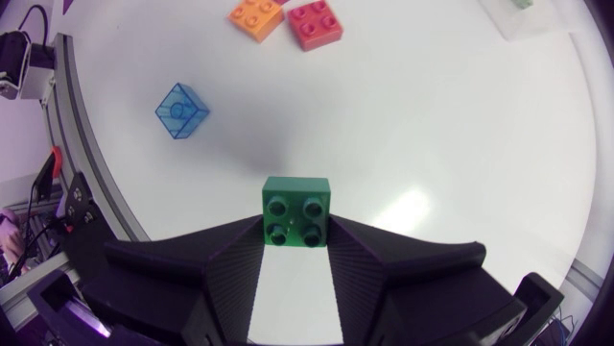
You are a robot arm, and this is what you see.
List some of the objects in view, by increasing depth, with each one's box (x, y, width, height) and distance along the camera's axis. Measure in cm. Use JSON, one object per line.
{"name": "red toy brick", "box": [288, 1, 55, 50], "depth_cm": 13.1}
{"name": "orange toy brick", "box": [228, 0, 56, 42], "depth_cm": 13.2}
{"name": "blue transparent toy brick", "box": [155, 83, 55, 56], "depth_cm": 14.6}

